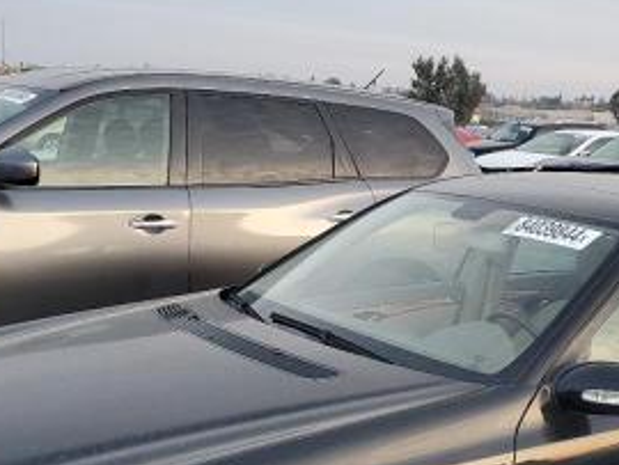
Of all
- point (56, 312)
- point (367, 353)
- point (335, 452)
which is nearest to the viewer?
point (335, 452)

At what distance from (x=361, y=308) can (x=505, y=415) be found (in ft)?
2.57

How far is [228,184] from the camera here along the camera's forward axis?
586cm

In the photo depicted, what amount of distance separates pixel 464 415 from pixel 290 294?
108cm

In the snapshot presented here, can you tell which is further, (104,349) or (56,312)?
(56,312)

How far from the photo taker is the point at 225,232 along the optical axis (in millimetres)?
5738

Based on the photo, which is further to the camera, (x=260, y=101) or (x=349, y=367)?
(x=260, y=101)

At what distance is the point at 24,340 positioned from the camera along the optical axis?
3.61 meters

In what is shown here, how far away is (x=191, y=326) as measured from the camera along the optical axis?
3664 mm

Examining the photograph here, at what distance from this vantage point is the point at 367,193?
6.10m

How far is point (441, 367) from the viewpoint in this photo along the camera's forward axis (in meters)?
3.09

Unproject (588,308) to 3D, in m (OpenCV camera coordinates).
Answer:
(0.74, 0.20, 3.12)

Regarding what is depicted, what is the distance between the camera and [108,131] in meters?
5.69

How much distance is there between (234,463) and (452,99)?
157 ft

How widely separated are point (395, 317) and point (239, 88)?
2786mm

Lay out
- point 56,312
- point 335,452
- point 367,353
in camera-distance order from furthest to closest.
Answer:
point 56,312
point 367,353
point 335,452

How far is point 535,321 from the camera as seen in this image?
3.17 meters

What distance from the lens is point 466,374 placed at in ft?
9.98

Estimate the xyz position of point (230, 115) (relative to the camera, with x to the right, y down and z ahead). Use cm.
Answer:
(-38, -56, 595)

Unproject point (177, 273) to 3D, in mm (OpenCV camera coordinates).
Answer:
(-611, 196, 5640)

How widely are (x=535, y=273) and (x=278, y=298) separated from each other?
87cm

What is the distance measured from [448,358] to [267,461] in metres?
0.71
